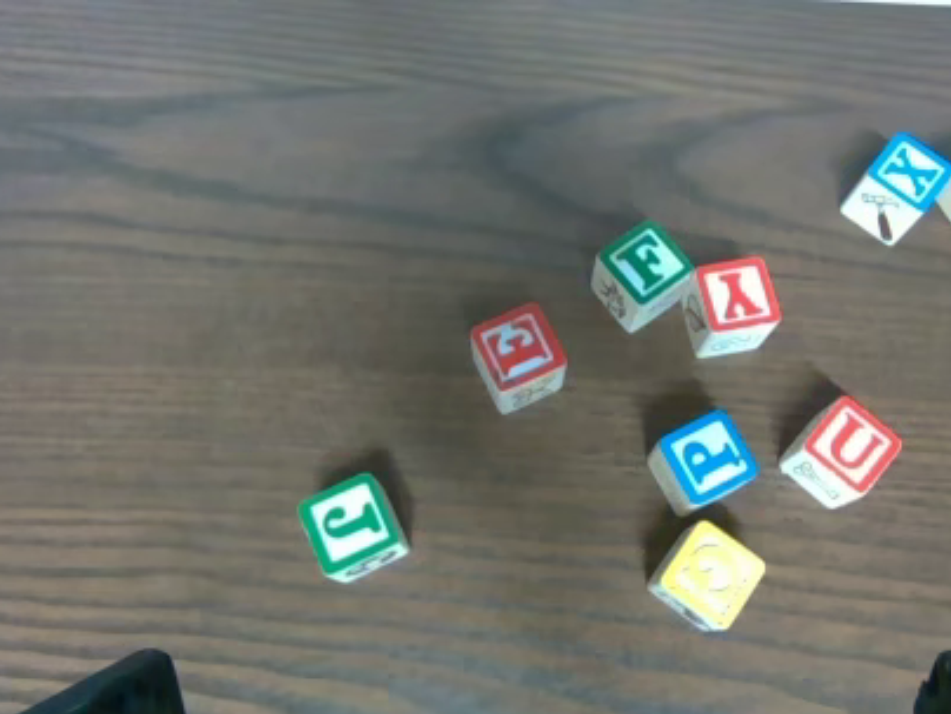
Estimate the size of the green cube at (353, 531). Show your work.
True size ≈ 3.5 cm
Endpoints: (333, 486), (372, 571)
Apparent size = √((372 − 333)² + (571 − 486)²) = 94 px
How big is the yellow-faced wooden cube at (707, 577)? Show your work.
True size ≈ 3.3 cm
Endpoints: (682, 613), (734, 540)
Apparent size = √((734 − 682)² + (613 − 540)²) = 90 px
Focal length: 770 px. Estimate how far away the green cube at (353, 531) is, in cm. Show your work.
Distance from the camera = focal length × true size ÷ apparent size = 770 × 3.5 ÷ 94 = 28.7 cm
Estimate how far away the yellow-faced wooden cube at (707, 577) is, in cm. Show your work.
Distance from the camera = focal length × true size ÷ apparent size = 770 × 3.3 ÷ 90 = 28.2 cm
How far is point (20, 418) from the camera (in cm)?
31.9
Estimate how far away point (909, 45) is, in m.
0.391
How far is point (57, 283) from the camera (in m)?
0.337
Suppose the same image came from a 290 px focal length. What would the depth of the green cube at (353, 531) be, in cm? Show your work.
Distance from the camera = focal length × true size ÷ apparent size = 290 × 3.5 ÷ 94 = 10.8 cm
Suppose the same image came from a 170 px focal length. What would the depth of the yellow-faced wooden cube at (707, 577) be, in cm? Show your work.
Distance from the camera = focal length × true size ÷ apparent size = 170 × 3.3 ÷ 90 = 6.2 cm
